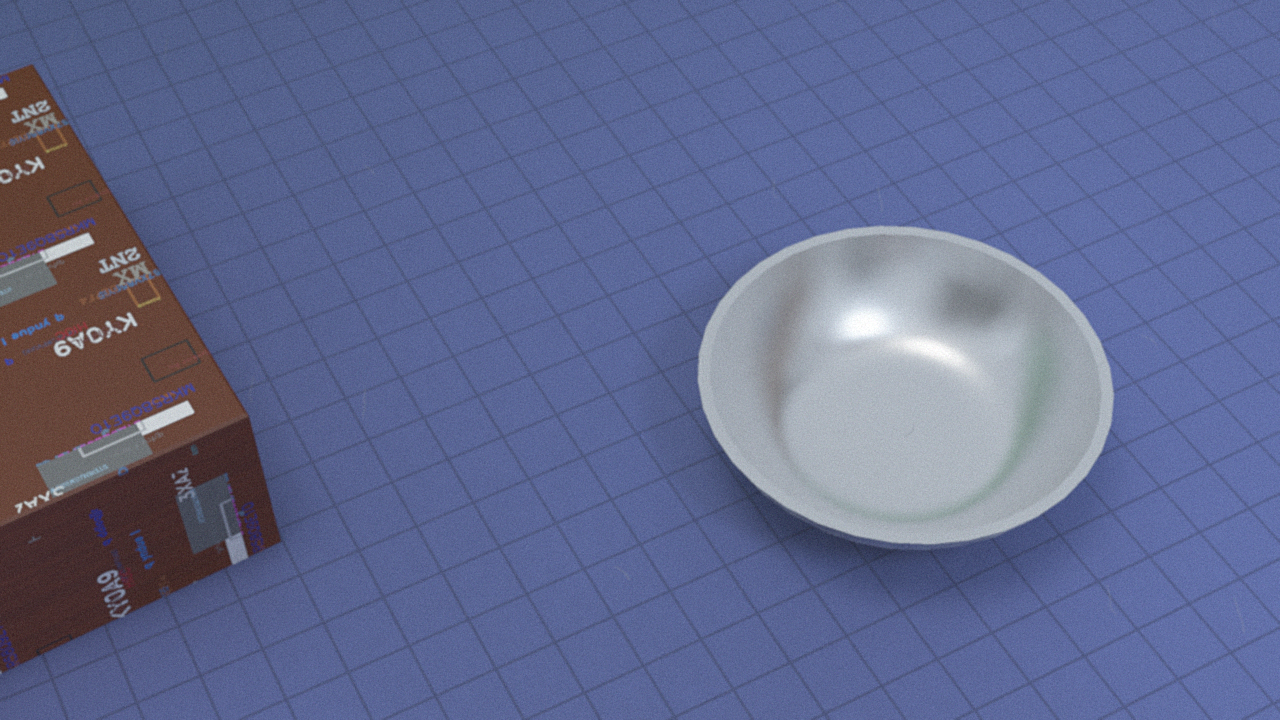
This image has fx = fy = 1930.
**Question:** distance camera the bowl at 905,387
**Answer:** about 20.4in

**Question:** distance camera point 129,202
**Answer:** about 22.5in

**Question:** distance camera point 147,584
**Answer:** about 18.7in

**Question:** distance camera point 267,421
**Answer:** about 20.4in

